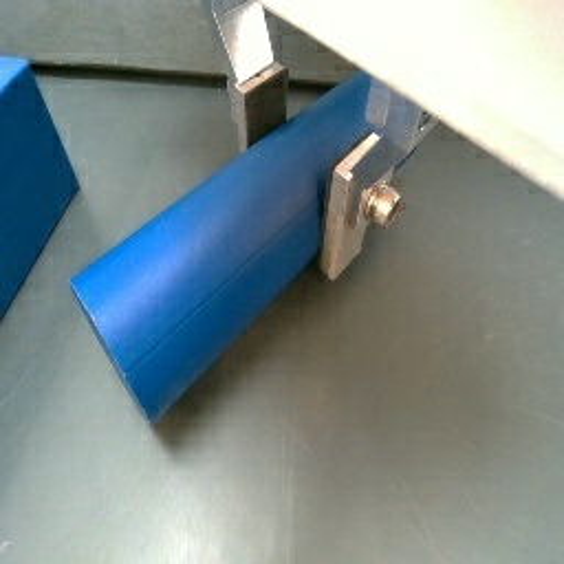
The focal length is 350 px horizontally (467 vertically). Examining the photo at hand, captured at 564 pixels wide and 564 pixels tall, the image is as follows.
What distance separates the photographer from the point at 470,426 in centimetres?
12.0

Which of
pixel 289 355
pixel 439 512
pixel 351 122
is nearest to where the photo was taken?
pixel 439 512

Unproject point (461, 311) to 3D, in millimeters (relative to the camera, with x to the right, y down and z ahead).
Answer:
(78, 9, 144)

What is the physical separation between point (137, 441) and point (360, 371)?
8.2 cm

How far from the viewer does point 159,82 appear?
0.775 ft

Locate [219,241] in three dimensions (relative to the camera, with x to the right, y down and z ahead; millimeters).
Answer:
(-19, -11, 116)

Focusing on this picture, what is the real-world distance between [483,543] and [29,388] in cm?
15.8

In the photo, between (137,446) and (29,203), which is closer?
(137,446)

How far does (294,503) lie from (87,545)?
6.3cm

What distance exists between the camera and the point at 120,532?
0.103 m

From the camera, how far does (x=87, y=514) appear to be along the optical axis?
0.347ft

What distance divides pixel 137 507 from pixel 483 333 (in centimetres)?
13.6

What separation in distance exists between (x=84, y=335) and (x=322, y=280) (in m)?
0.100

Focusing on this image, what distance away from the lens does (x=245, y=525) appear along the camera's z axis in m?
0.105

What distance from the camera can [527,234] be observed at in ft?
0.544

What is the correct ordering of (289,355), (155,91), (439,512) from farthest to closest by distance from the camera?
1. (155,91)
2. (289,355)
3. (439,512)

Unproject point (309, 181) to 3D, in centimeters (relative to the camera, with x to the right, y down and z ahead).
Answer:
(1.4, -3.1, 13.7)

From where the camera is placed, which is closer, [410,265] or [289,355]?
[289,355]

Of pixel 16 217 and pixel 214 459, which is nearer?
pixel 214 459

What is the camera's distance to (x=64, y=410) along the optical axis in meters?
0.122

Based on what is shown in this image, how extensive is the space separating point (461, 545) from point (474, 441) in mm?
27

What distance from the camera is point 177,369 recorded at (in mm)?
109

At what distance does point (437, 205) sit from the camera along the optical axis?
0.577 ft
